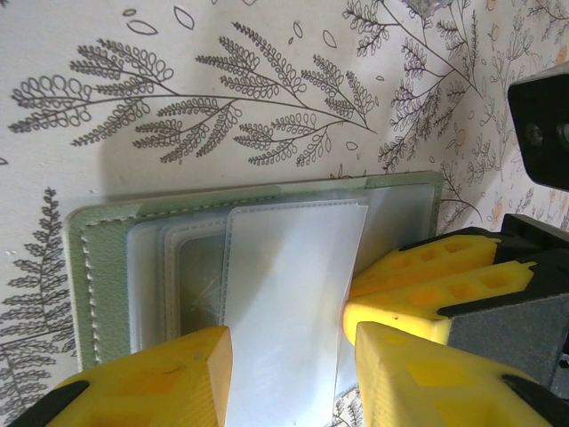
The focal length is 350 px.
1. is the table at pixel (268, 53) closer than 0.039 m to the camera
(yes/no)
no
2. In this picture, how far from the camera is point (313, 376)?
Point (313, 376) sits about 0.145 m away.
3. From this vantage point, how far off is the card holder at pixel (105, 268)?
Roughly 0.082 m.
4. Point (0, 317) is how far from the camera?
It's about 0.072 m away.
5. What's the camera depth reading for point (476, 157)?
Depth: 0.199 m.
